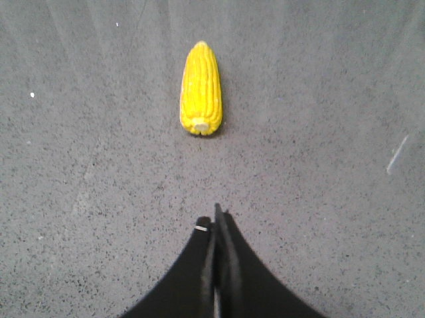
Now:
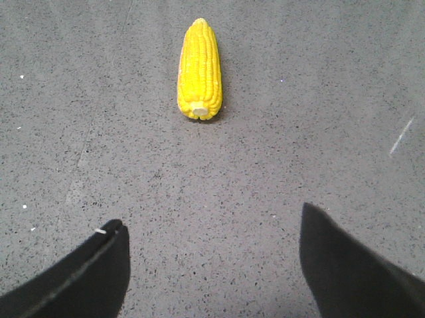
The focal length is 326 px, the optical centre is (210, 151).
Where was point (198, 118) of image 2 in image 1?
[200, 133]
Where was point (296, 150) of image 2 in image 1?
[293, 163]
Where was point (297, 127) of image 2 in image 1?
[293, 142]
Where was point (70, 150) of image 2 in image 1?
[77, 163]
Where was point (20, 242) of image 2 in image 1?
[28, 250]
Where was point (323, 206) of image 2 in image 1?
[319, 216]
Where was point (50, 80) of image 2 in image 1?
[59, 98]
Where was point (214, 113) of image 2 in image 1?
[215, 129]
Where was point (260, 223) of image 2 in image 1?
[259, 232]
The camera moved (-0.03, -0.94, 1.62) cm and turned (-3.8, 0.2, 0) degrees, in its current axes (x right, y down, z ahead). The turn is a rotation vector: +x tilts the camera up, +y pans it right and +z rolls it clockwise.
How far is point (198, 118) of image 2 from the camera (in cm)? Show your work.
Match in image 1: (200, 133)
Lens distortion: small
With the camera's turn undone = (200, 133) rotated by (3.8, -0.2, 0) degrees = (199, 111)
Shift in y = 111 - 118 = -7 px, too small to triangulate
Depth by eye ≈ 38.3 cm
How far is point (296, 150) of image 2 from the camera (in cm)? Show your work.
Match in image 1: (293, 163)
Lens distortion: small
With the camera's turn undone = (293, 163) rotated by (3.8, -0.2, 0) degrees = (292, 141)
Shift in y = 141 - 150 = -9 px, too small to triangulate
Depth by eye ≈ 35.6 cm
